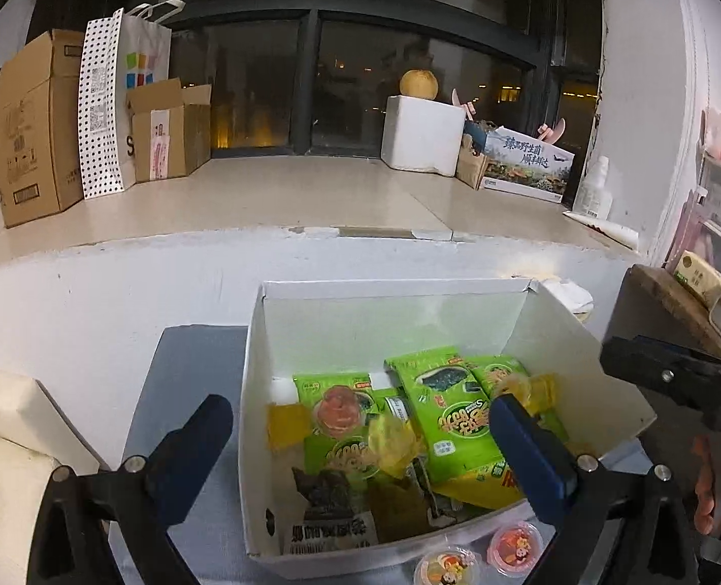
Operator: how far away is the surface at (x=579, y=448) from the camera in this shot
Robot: 21.3 cm
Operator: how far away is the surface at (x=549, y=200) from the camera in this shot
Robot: 71.1 cm
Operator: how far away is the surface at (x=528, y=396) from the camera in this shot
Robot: 25.3 cm
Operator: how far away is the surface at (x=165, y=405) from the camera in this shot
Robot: 25.8 cm
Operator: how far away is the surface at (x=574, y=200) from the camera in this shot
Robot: 65.5 cm
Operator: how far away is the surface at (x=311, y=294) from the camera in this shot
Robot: 26.2 cm
